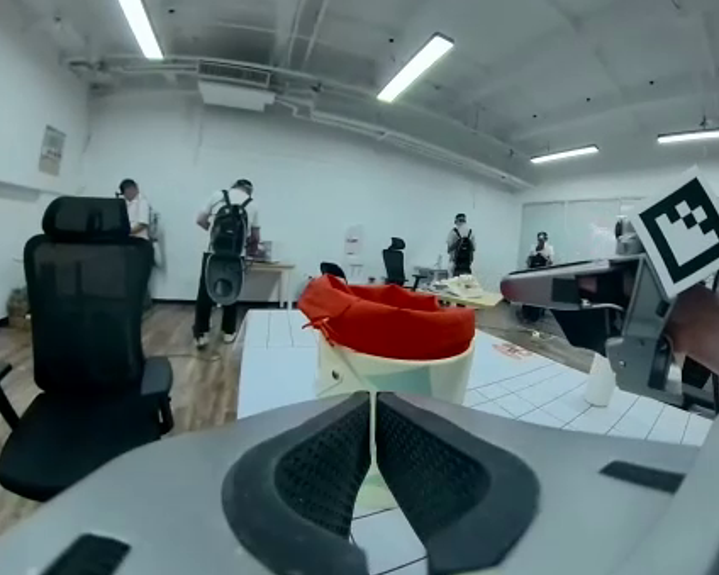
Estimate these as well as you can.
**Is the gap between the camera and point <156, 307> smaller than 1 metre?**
no

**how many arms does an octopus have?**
an octopus has eight arms.

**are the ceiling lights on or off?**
the ceiling lights are on.

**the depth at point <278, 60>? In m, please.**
2.55

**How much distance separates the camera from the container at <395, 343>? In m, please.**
0.22

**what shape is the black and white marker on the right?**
square

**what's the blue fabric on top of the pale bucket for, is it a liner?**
the fabric is red, not blue

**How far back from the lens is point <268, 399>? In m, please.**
0.43

